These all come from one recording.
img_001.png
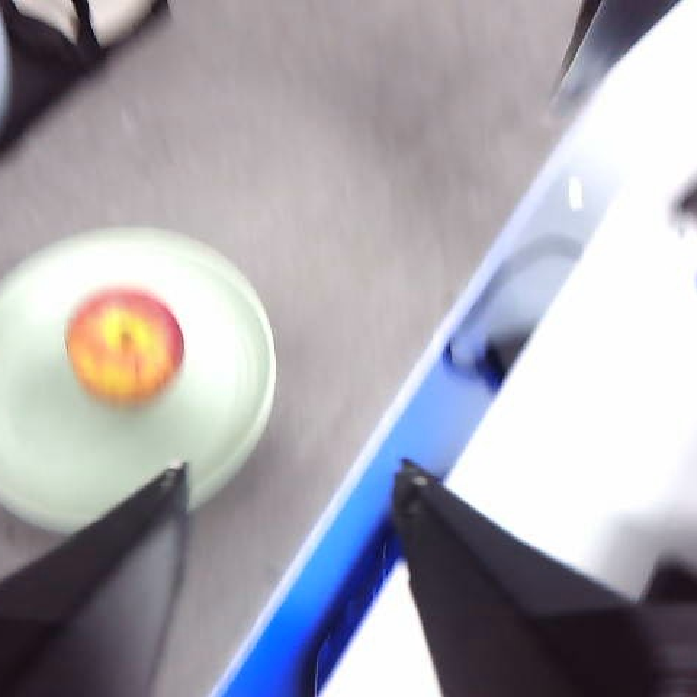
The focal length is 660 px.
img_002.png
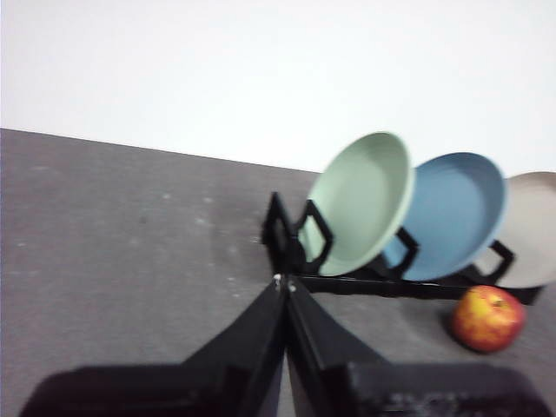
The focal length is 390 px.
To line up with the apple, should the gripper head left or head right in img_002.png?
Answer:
right
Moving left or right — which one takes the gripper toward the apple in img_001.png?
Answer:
left
